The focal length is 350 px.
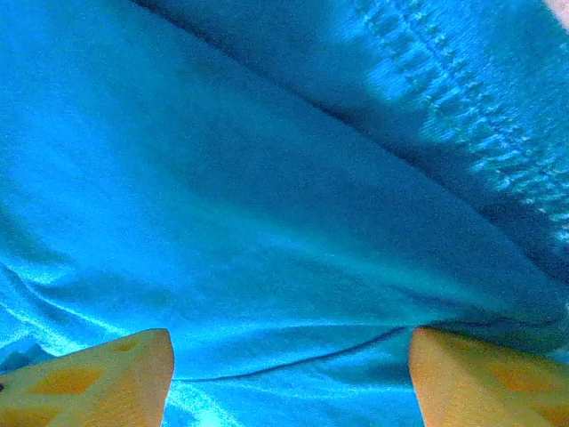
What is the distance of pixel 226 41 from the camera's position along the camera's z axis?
7.6cm

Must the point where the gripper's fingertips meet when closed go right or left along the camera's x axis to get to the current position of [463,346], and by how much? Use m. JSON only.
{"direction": "right", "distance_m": 0.038}

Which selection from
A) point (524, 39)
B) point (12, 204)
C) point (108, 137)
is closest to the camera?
point (524, 39)

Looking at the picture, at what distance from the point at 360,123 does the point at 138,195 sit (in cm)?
6.9

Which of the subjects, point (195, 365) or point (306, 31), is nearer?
point (306, 31)

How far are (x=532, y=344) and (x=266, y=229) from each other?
0.224 feet

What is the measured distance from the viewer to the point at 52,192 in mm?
122

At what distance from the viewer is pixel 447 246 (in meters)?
0.075

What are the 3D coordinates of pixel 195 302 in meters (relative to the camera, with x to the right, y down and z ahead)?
(-0.030, 0.029, 0.116)

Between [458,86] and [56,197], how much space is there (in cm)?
12.9

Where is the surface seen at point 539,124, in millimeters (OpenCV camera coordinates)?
(46, -17, 62)

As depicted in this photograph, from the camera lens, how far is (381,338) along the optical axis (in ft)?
0.322

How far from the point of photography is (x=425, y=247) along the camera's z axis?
0.250 feet

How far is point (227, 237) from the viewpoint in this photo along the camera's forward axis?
0.099m

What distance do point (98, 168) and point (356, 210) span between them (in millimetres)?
80

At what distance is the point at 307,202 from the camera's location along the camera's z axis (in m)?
0.083

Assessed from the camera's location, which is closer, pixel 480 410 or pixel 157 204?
pixel 480 410

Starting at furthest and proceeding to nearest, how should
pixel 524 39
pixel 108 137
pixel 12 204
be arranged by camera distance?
pixel 12 204 → pixel 108 137 → pixel 524 39

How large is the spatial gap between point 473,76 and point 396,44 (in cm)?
1.5

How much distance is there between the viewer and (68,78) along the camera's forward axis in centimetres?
9.2

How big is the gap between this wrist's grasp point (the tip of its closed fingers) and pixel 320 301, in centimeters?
1.4

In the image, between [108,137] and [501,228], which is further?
[108,137]

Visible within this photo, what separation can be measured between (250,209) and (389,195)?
0.111ft

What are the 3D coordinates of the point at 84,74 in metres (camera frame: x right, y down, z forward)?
(-0.053, -0.037, 0.090)

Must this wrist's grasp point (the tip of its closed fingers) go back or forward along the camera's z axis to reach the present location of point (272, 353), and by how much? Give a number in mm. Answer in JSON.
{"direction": "forward", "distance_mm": 21}

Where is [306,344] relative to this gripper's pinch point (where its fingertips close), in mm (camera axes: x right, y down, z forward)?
(5, 5, 15)

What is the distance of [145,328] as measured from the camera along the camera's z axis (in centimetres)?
13.3
